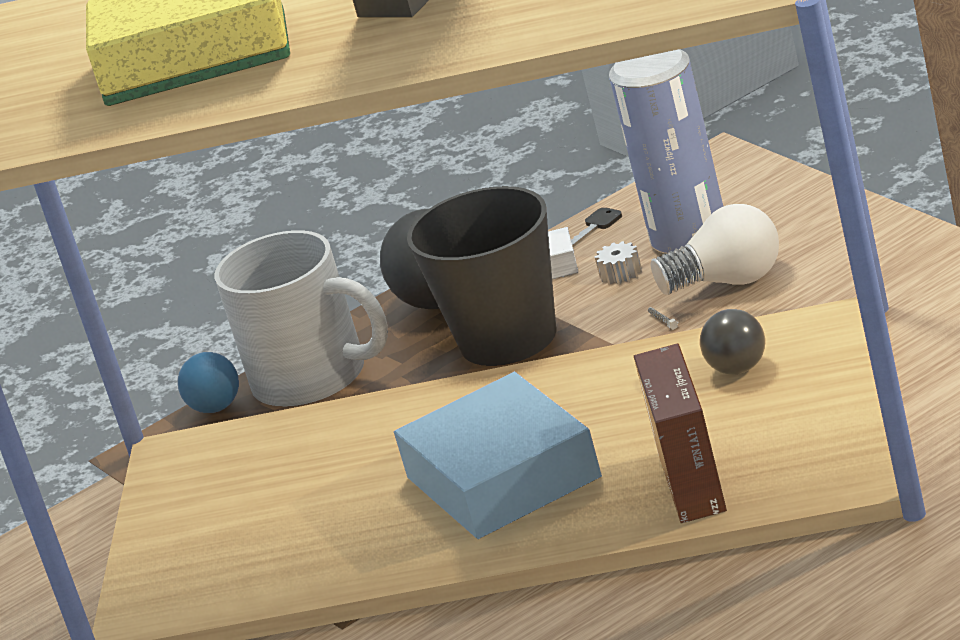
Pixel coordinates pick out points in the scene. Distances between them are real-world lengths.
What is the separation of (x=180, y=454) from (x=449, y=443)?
21.8 cm

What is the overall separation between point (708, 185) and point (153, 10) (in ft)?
1.597

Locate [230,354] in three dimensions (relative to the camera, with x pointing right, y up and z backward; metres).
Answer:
(-0.316, -0.044, -4.003)

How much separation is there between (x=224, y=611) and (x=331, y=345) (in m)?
0.254

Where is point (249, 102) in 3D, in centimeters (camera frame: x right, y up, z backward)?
(-12.2, 11.5, -167.1)

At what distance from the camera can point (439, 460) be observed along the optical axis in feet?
6.068

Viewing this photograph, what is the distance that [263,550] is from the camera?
6.162 ft

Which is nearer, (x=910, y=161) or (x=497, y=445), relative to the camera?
(x=497, y=445)

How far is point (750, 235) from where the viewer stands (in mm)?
2005

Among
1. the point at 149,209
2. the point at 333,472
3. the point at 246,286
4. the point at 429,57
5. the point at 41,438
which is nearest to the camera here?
the point at 429,57

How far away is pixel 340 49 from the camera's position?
170.1cm

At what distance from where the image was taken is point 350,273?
4113mm

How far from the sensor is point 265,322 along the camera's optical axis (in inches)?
79.11

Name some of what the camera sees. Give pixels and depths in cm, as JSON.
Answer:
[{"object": "can", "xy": [666, 146], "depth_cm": 204.1}, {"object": "mug", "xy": [295, 318], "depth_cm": 200.9}]

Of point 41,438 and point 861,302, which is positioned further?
point 41,438

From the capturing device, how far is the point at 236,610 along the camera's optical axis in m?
1.830

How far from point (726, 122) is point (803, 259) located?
2193mm

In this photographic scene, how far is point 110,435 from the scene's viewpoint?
3900 mm
